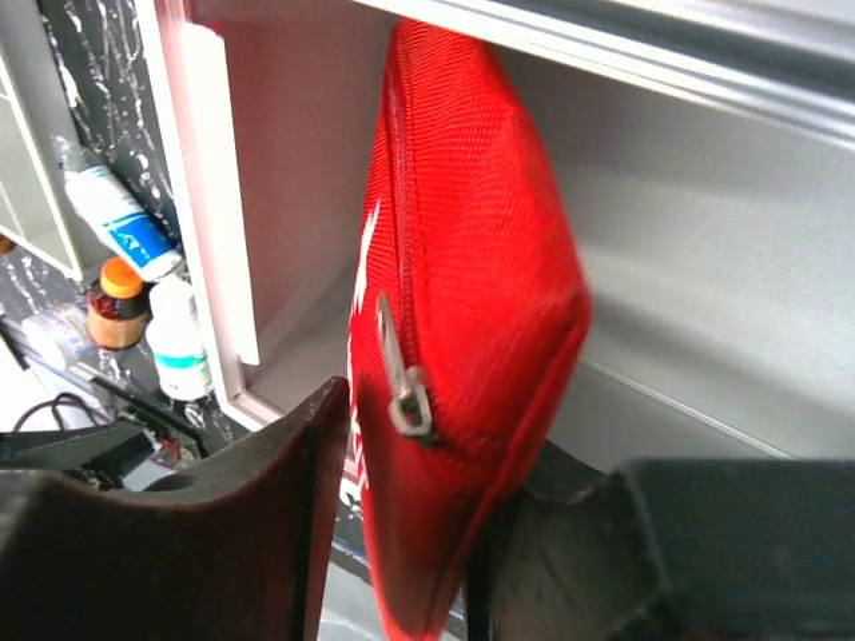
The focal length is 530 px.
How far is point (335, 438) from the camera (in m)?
0.135
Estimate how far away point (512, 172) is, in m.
0.095
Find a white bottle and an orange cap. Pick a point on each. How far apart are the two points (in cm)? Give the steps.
White bottle: at (174, 334), depth ≈ 38.6 cm
Orange cap: at (120, 281), depth ≈ 39.7 cm
Gap across the image ≈ 6.2 cm
Depth gap = 39.7 - 38.6 = 1.1 cm
Straight-line distance = √(gap across the image² + depth gap²) = √(6.2² + 1.1²) = 6.3 cm
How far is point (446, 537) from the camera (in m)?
0.098
